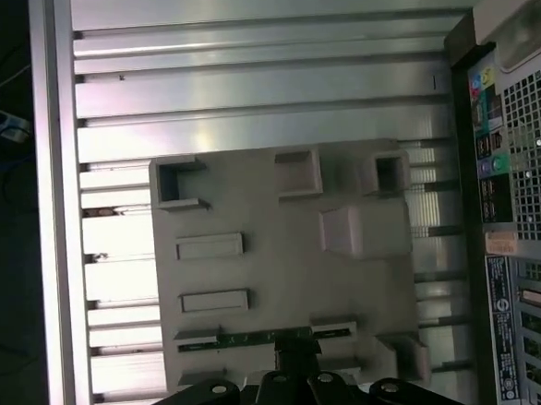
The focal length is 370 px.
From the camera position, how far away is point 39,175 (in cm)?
31.7

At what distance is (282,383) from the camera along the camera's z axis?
114 millimetres

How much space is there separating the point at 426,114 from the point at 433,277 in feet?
0.473

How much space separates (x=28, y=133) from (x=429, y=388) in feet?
4.231

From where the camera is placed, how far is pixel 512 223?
267mm

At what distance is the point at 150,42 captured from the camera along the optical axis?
1.076 ft

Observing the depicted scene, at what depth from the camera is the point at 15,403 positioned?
3.618ft

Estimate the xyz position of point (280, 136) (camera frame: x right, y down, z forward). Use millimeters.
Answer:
(9, -58, 323)

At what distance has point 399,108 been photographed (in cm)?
32.6

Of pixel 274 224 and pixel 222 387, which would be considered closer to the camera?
pixel 222 387

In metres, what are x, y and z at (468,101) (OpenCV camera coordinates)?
(0.167, -0.085, 0.308)

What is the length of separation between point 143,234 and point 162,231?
20mm

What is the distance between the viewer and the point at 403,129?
325mm

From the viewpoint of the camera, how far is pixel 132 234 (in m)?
0.315

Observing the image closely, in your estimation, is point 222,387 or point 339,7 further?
point 339,7

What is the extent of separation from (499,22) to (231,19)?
0.212m

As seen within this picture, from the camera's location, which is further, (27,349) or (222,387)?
(27,349)

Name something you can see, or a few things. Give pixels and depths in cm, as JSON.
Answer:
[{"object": "grey tray", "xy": [256, 217], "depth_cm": 31.1}]
